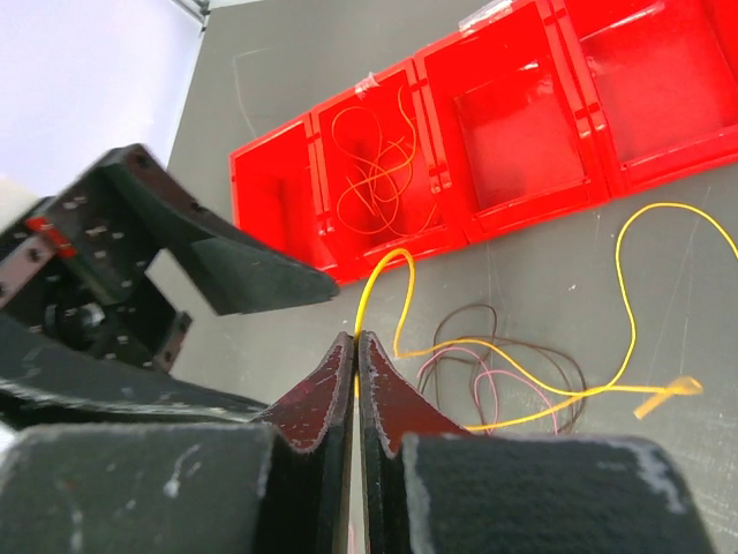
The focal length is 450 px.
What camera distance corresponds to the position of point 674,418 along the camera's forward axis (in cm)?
34.5

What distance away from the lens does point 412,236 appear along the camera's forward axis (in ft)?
1.42

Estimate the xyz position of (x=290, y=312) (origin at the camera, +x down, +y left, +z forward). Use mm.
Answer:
(38, 96, 552)

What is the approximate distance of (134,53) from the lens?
2.330ft

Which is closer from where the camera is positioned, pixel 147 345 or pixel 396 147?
pixel 147 345

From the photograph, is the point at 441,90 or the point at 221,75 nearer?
the point at 441,90

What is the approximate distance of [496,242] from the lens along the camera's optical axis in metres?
0.44

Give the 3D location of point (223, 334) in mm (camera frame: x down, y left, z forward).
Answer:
(71, 195, 604)

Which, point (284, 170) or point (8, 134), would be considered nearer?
point (284, 170)

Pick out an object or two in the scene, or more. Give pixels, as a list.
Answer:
- yellow cable (623, 287)

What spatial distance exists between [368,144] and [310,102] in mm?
131

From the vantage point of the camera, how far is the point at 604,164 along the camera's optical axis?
345mm

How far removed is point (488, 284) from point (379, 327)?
0.12 metres

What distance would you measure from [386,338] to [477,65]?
0.29m

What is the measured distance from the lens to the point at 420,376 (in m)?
0.45

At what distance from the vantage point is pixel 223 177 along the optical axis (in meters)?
0.65

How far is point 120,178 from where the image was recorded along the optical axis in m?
0.20

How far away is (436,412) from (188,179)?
2.293ft
